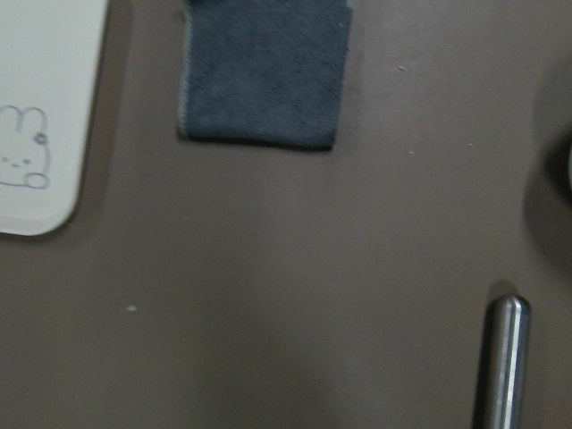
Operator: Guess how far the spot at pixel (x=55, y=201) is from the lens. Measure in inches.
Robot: 12.7 in
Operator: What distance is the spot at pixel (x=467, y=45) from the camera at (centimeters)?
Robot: 32.7 cm
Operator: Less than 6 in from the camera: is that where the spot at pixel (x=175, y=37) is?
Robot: No
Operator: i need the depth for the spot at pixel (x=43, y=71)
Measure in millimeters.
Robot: 327 mm
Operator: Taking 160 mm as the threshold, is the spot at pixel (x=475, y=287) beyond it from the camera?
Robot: Yes
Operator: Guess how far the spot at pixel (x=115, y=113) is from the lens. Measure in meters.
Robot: 0.326 m
